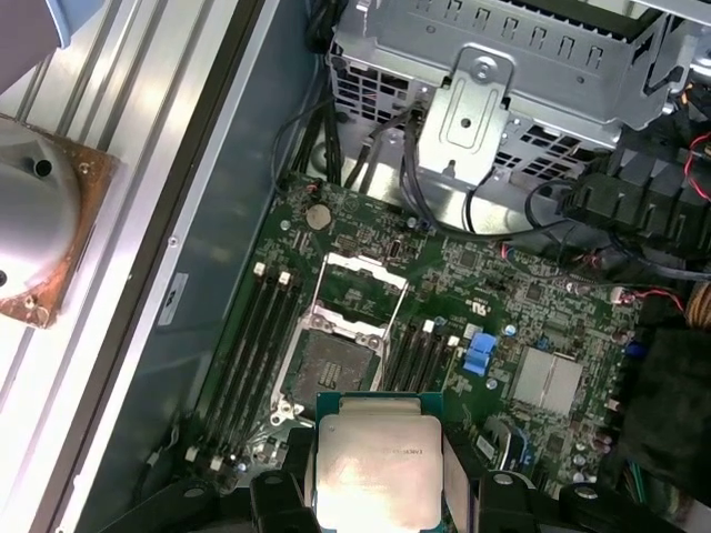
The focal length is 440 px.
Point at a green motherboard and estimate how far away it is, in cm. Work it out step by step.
Pixel: (436, 291)
Edge pixels: (233, 305), (597, 431)
Span in pixels = sqrt((597 - 233)^2 + (431 - 305)^2) = 385 px
Physical span: about 29.9 cm
Distance from the camera = focal length * physical span / span in pixels = 440 * 29.9 / 385 = 34.2 cm
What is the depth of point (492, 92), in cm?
27.6
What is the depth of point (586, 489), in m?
0.106
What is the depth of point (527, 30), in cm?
27.8
